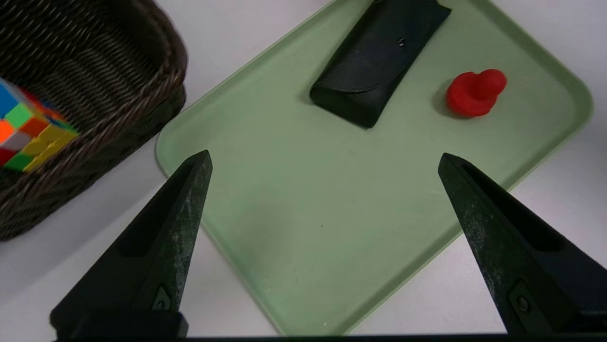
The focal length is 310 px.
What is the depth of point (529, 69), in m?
0.32
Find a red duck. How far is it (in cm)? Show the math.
Location: (475, 89)
Edges: (455, 78), (495, 103)
Size in pixels = √((495 - 455)² + (103 - 78)²) = 47 px
Physical size ≈ 4.4 cm
Depth = focal length × physical size / size in pixels = 310 × 4.4 / 47 = 29.0 cm
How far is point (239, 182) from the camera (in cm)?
31.3
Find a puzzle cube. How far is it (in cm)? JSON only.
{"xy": [36, 132], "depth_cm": 27.4}
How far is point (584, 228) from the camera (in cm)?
28.5
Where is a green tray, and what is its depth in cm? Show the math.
Location: (329, 216)
Edges: (223, 253), (518, 26)
Size in pixels = √((518 - 223)² + (253 - 26)²) = 372 px
Physical size ≈ 38.7 cm
Depth = focal length × physical size / size in pixels = 310 × 38.7 / 372 = 32.2 cm
